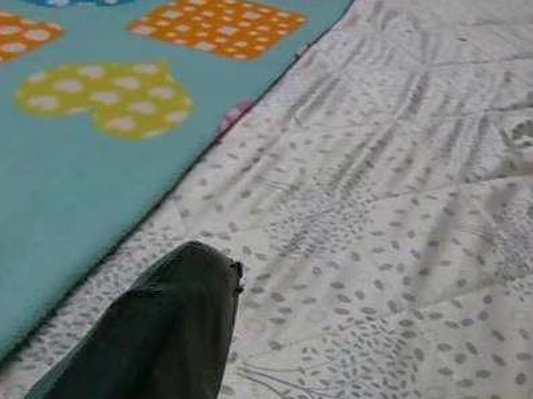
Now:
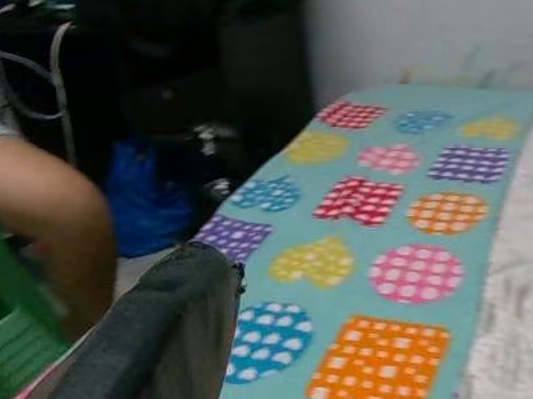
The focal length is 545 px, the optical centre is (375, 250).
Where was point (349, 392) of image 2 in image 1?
[178, 35]
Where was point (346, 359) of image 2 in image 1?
[183, 14]
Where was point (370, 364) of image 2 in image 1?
[210, 22]
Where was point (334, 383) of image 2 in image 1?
[163, 26]
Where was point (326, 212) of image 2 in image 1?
out of view
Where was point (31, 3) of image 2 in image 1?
out of view
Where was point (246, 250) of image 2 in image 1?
out of view
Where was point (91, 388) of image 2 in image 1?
on the gripper
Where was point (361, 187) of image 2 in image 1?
out of view
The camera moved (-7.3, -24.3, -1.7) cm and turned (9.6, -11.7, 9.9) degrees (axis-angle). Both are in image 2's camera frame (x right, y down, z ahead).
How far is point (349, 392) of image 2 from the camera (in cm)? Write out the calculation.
Same point in image 1: (178, 35)
Lens distortion: small
With the camera's turn undone = (178, 35) rotated by (-9.6, 11.7, -9.9) degrees = (279, 167)
Shift in y = 167 − 392 = -225 px
Pixels from centre = 167 − 250 = -83 px
Depth = (focal length × move down − pixels from centre × move ahead) / shift = (545 × (-24.3) − (-83) × (-1.7)) / (-225) = (-13243.5 − 141.1) / (-225) = -13384.6 / (-225) = 59.5 cm
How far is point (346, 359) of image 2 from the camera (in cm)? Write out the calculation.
Same point in image 1: (183, 14)
Lens distortion: small
With the camera's turn undone = (183, 14) rotated by (-9.6, 11.7, -9.9) degrees = (281, 148)
Shift in y = 148 − 359 = -211 px
Pixels from centre = 148 − 250 = -102 px
Depth = (focal length × move down − pixels from centre × move ahead) / shift = (545 × (-24.3) − (-102) × (-1.7)) / (-211) = (-13243.5 − 173.4) / (-211) = -13416.9 / (-211) = 63.6 cm
